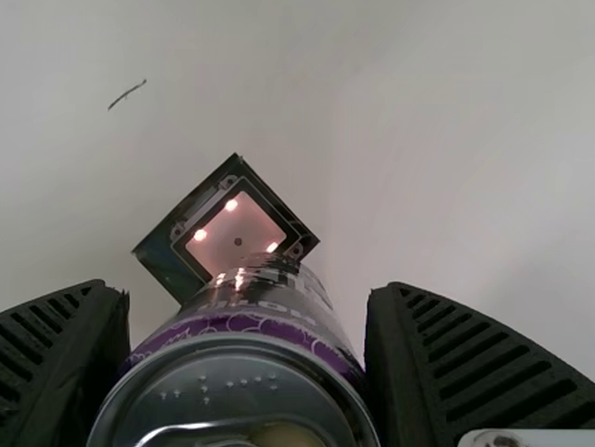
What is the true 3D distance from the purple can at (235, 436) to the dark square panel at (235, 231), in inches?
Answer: Approx. 6.6 in.
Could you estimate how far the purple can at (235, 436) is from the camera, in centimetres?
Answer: Approx. 9.4 cm.
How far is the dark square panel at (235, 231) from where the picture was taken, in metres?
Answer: Approx. 0.257 m.
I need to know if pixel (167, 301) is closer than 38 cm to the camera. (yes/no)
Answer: Yes.
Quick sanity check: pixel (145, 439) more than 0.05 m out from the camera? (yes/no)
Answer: Yes.
